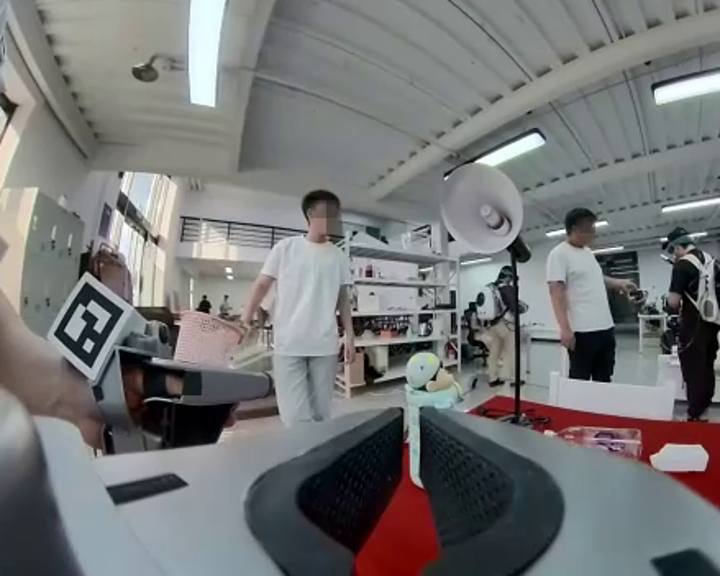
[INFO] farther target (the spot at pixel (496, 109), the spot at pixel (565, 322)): spot at pixel (496, 109)
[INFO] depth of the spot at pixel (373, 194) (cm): 359
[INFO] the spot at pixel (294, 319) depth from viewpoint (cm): 126
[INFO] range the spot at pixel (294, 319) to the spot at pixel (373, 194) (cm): 285
